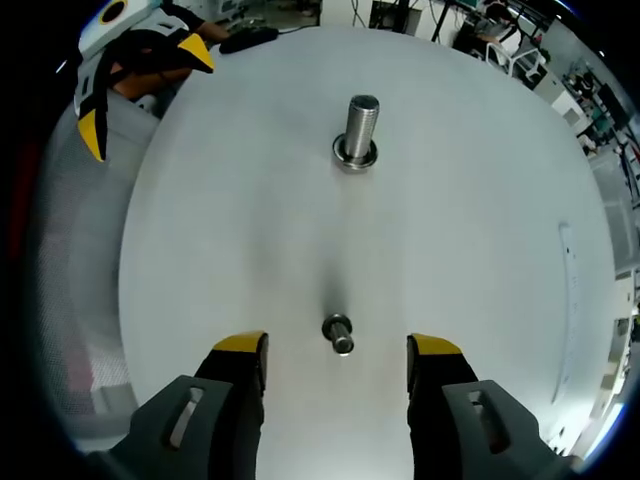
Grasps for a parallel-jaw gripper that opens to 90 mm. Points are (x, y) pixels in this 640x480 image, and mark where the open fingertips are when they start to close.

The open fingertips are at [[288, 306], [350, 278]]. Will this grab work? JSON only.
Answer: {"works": false, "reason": "misses"}

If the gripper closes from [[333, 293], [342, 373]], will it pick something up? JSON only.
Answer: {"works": true}

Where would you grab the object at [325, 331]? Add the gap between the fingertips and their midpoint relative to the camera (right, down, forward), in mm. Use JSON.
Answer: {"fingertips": [[314, 340], [362, 325]], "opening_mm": 34, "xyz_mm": [7, 60, 135]}

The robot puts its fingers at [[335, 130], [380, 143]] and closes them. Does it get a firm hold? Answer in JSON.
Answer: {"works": true}

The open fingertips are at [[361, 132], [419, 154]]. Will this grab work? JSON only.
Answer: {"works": false, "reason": "finger_hits_object"}

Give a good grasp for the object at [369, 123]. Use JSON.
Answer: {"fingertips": [[328, 127], [389, 142]]}

